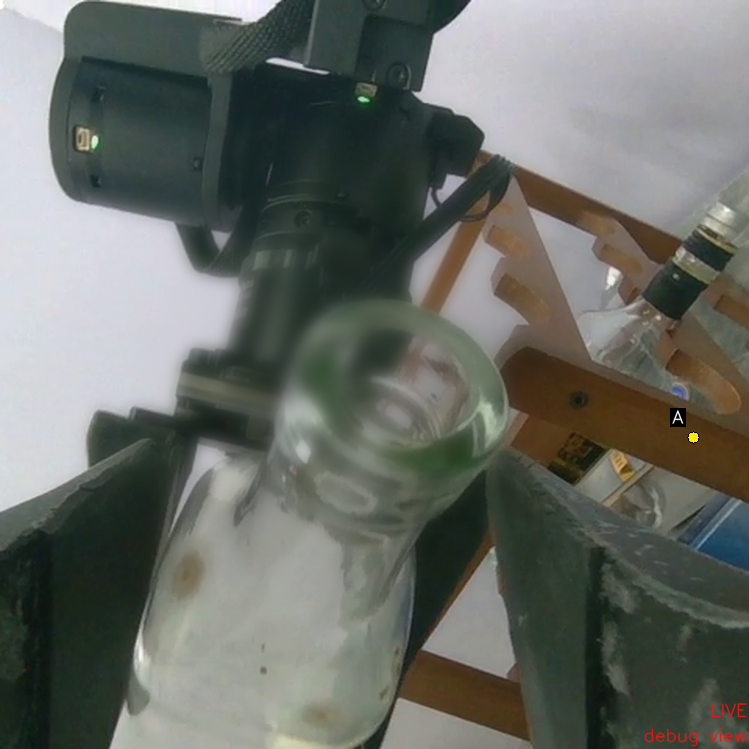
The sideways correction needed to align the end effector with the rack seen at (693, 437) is 0.15 metres to the right.
